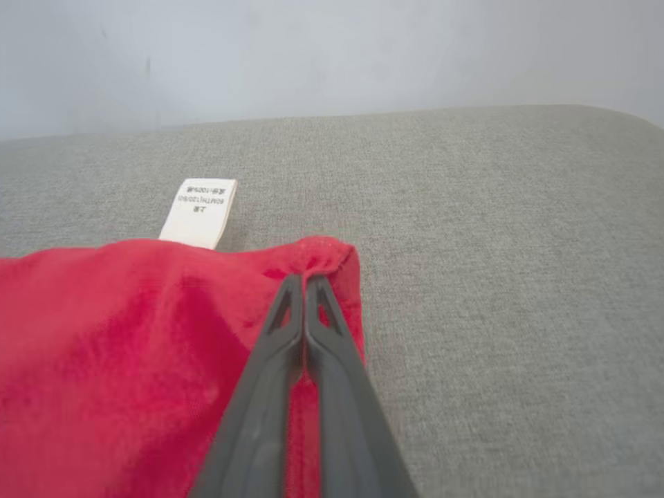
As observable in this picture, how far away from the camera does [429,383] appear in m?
0.117

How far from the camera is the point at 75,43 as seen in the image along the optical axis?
34.2 centimetres

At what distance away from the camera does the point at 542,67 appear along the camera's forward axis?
1.305ft

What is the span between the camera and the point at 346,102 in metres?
0.409

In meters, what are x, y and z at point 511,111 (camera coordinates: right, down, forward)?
(0.146, -0.113, 0.285)

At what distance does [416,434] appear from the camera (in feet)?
0.345

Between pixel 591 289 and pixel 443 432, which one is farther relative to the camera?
pixel 591 289

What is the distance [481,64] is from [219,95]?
29.8cm

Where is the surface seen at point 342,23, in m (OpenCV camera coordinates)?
(0.011, -0.230, 0.355)

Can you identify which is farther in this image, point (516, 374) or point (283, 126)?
point (283, 126)

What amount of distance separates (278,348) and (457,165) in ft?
0.586

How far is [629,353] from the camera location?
0.413 feet

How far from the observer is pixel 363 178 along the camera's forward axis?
0.662 feet

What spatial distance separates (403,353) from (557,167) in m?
0.169

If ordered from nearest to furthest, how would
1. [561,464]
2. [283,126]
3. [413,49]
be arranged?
[561,464]
[283,126]
[413,49]

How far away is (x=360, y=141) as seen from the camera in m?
0.236

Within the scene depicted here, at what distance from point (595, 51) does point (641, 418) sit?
0.438 meters

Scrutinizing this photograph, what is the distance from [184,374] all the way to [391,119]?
9.07 inches

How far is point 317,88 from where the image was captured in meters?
0.397

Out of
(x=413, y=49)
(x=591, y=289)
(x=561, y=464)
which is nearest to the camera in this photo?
(x=561, y=464)

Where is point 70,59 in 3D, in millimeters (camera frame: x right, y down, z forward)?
(-281, -205, 351)

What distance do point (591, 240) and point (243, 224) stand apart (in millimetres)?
173

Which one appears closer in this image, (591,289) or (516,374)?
(516,374)
